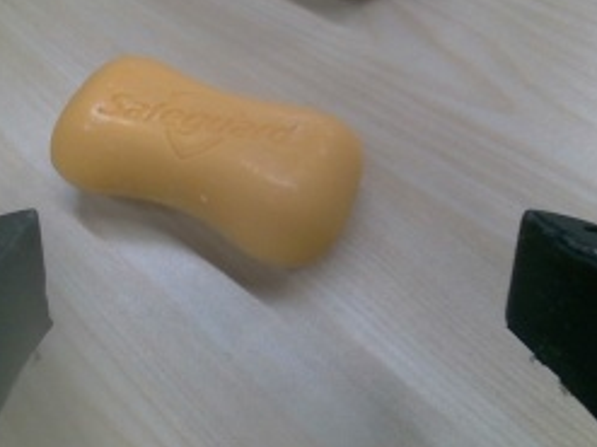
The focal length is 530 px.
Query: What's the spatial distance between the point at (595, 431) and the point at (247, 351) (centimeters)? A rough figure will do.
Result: 9 centimeters
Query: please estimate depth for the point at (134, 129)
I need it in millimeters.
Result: 146 millimeters
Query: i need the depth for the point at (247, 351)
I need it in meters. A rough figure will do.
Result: 0.15 meters
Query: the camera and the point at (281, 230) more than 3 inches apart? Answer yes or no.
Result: yes
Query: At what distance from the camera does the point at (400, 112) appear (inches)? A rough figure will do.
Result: 8 inches
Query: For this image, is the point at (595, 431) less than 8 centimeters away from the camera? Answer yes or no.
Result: no
